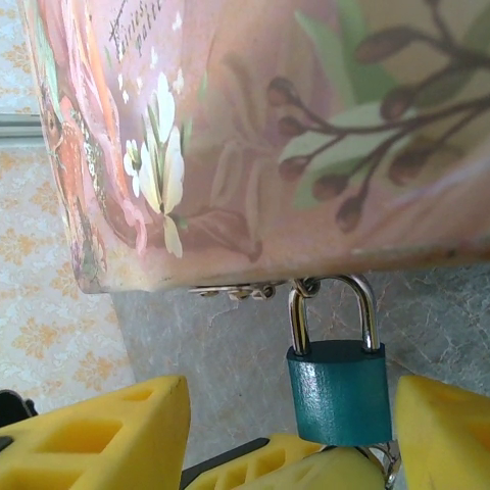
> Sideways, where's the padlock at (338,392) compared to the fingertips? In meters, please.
Right: 0.011 meters.
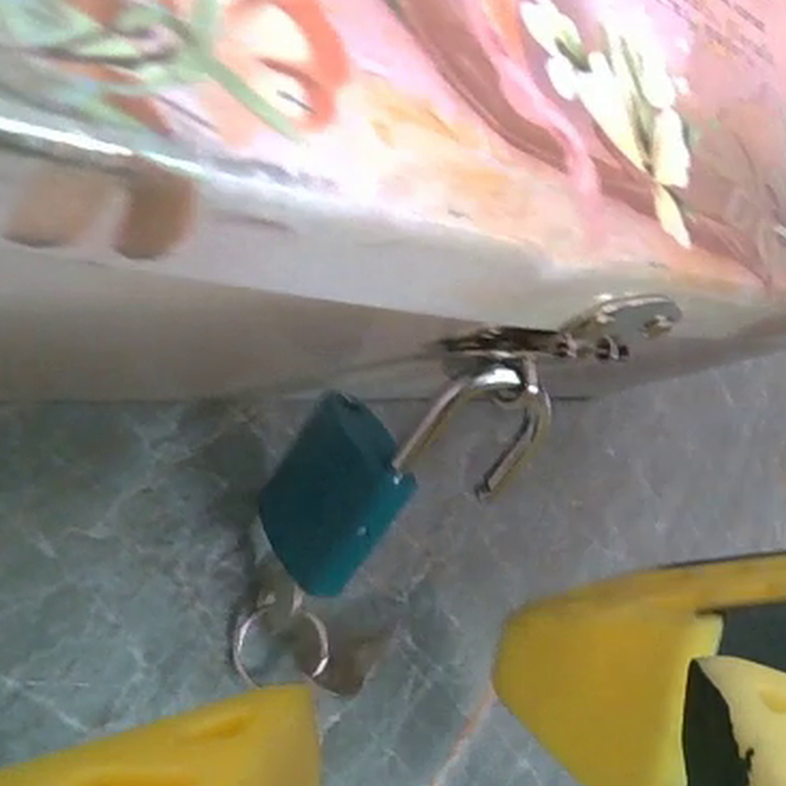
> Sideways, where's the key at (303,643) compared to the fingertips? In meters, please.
Left: 0.036 meters.
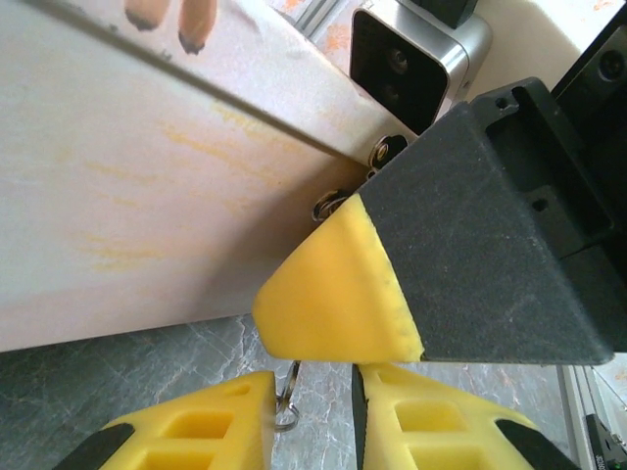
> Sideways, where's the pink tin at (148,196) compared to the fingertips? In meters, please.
Left: 0.028 meters.
